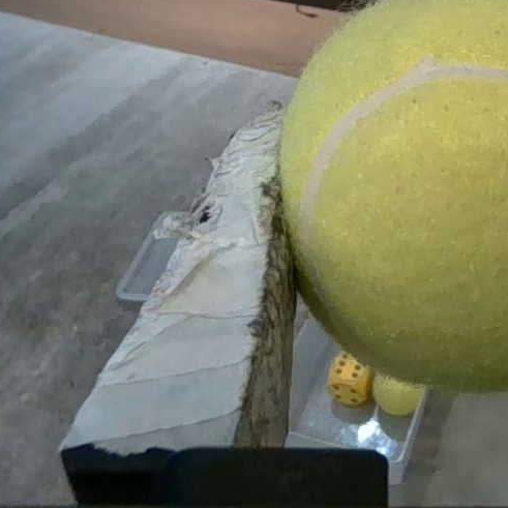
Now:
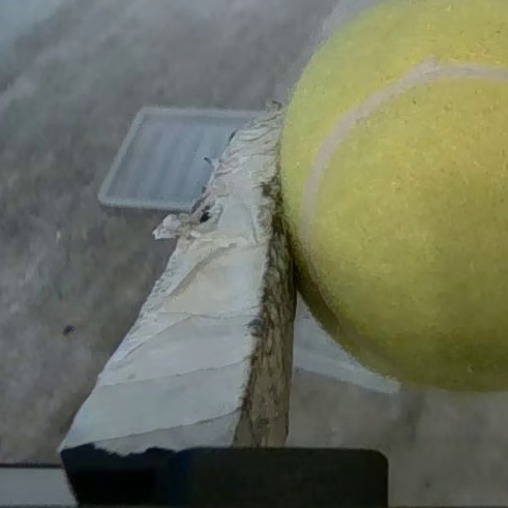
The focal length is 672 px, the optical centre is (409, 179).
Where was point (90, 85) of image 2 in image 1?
[115, 191]
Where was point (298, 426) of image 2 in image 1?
out of view
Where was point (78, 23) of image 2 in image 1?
[108, 137]
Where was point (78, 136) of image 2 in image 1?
[100, 237]
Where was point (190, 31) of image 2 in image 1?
[212, 145]
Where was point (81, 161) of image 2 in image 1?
[101, 260]
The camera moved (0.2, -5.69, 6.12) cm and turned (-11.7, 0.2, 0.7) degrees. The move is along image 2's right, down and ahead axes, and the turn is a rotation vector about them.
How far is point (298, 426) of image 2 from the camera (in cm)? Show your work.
In image 1: out of view, so can't triangulate
Depth by eye ≈ 74.8 cm
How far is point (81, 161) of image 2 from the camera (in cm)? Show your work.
In image 1: (101, 260)
Lens distortion: small
With the camera's turn undone = (101, 260) rotated by (11.7, -0.2, -0.7) degrees = (100, 126)
Disparity in y = 126 - 161 = -35 px
Pixels from centre = 126 - 179 = -53 px
Depth = (focal length × move down - pixels from centre × move ahead) / disparity = (672 × (-5.69) - (-53) × 6.12) / (-35) = (-3823.68 - (-324.36)) / (-35) = -3499.32 / (-35) = 100.0 cm
